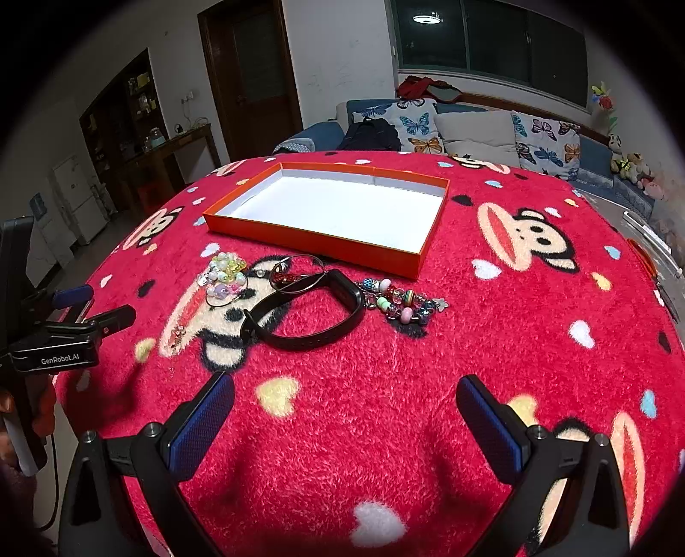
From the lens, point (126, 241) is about 39.8 centimeters away.
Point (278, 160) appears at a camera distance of 57.0 centimeters.
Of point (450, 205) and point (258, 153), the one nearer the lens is point (450, 205).
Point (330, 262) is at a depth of 26.3 centimeters.
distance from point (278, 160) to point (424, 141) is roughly 129.9 centimeters
